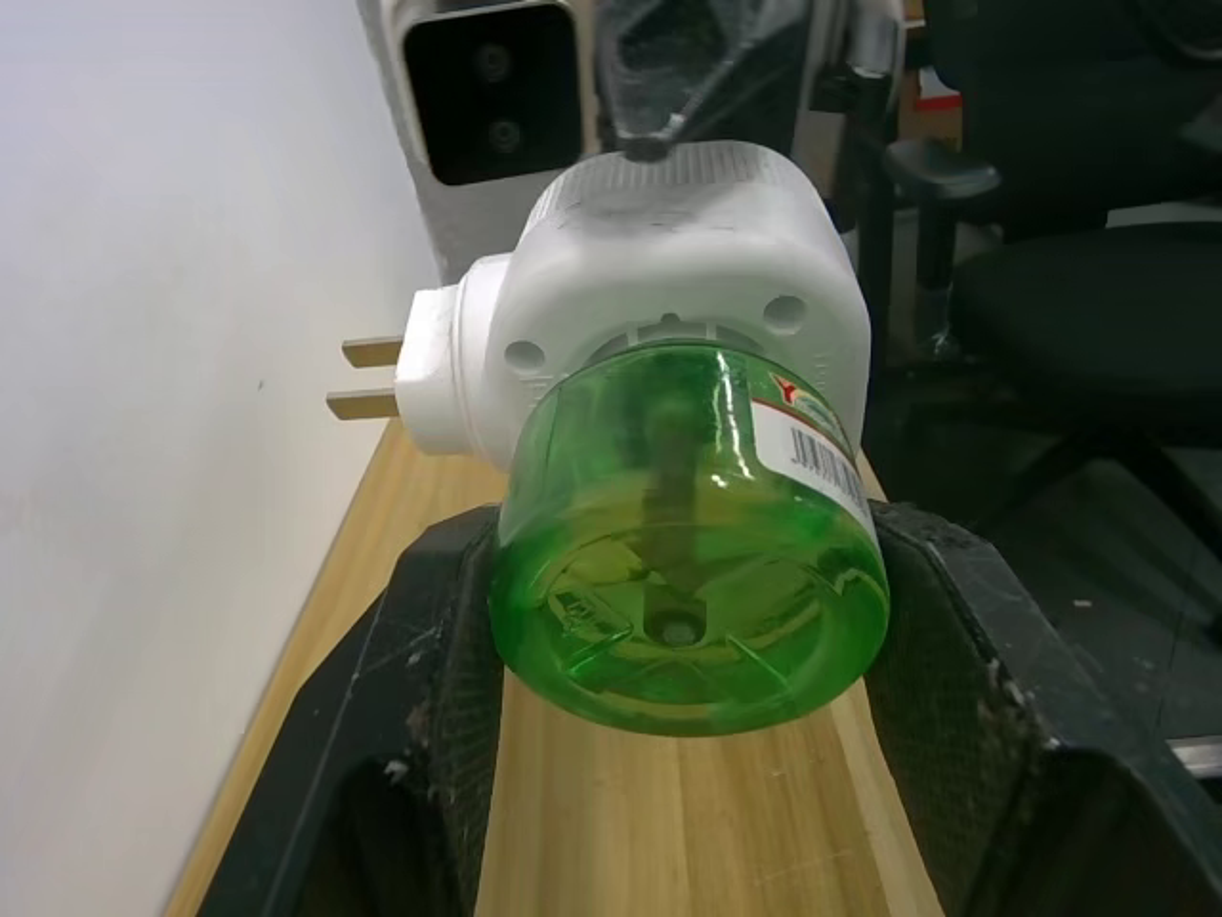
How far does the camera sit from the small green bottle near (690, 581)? Close to 7.7 centimetres.
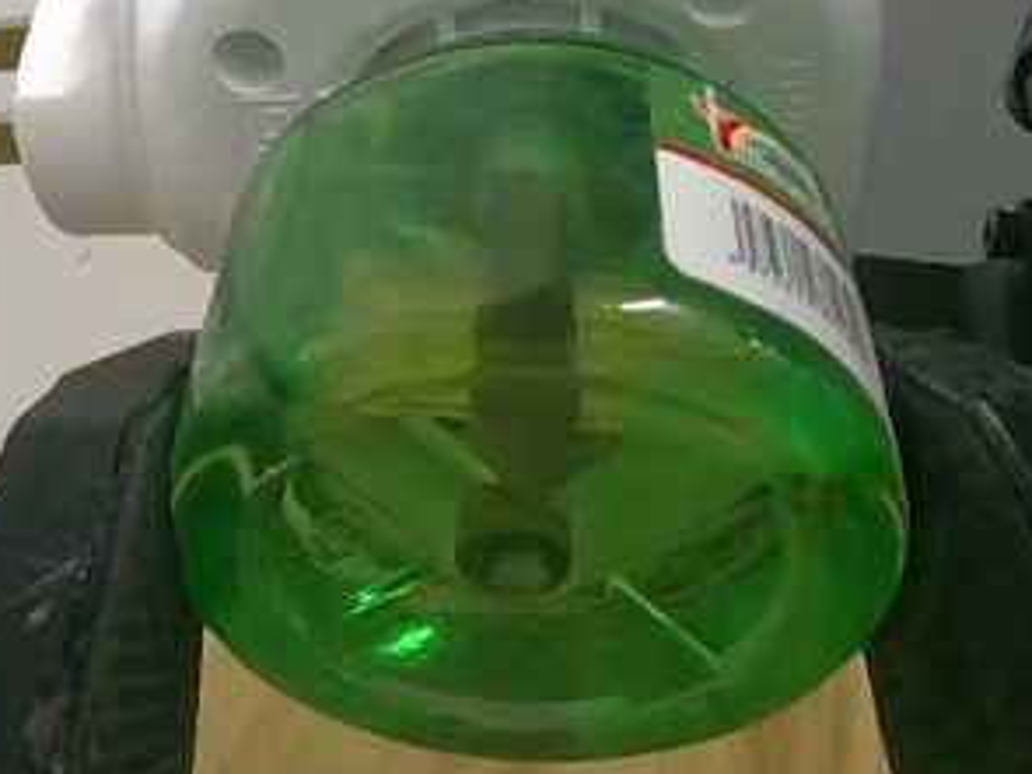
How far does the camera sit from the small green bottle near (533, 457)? Close to 7.4 centimetres.
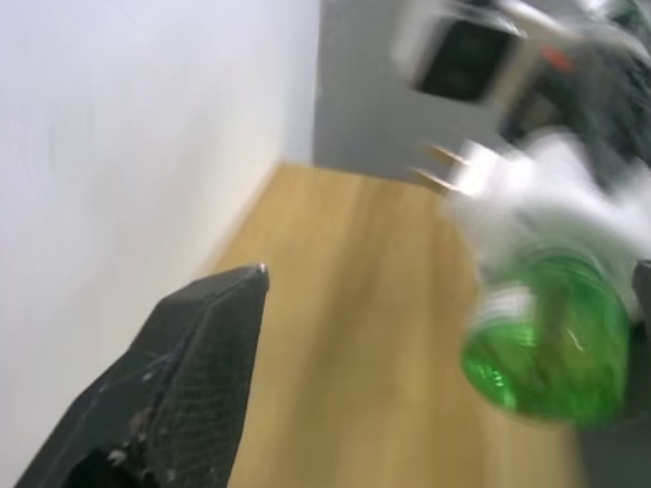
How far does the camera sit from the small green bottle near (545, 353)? Close to 13.7 centimetres.
